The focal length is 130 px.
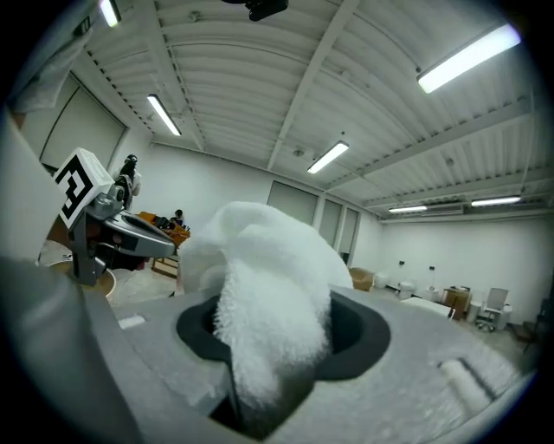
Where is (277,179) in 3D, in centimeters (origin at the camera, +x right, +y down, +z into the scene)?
(-8.8, -114.4, 379.0)

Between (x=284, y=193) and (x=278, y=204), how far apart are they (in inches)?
14.81

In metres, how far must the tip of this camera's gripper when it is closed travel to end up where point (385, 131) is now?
2.47

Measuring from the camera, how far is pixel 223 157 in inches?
126.52

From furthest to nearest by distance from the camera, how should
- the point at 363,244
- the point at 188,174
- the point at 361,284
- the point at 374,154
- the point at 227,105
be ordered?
the point at 363,244 > the point at 188,174 > the point at 361,284 > the point at 374,154 > the point at 227,105

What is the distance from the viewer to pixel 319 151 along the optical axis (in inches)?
97.36

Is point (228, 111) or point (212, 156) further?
point (212, 156)

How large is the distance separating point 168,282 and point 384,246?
6553 mm

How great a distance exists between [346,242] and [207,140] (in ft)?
17.85

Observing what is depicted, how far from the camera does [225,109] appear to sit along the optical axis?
1794mm

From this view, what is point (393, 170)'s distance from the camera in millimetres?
2184

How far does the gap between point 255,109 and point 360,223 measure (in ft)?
15.61

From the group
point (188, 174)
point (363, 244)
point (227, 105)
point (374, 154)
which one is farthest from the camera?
point (363, 244)

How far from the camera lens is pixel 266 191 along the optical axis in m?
3.68

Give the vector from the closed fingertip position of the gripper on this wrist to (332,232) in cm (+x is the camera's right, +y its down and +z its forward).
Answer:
(181.3, 46.7, 422.4)

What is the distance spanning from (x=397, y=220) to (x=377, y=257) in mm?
1723

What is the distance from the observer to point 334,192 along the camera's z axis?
402.6cm

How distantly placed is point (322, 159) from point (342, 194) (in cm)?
232.9

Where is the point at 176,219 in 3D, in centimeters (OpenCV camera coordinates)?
(-267.0, 5.3, 284.8)

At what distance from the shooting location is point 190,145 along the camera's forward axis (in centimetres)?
297.8

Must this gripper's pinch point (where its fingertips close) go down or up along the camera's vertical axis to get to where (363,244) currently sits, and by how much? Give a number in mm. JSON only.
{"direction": "down", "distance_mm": 949}

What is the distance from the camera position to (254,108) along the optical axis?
1732 mm

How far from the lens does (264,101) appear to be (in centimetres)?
154.8

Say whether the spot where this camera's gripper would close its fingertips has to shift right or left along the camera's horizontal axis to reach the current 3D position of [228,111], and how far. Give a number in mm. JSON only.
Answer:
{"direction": "left", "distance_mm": 907}

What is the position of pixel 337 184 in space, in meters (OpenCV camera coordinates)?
(1.573, -0.928, 3.420)

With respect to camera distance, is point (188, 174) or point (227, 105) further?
point (188, 174)

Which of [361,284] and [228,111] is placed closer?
[228,111]
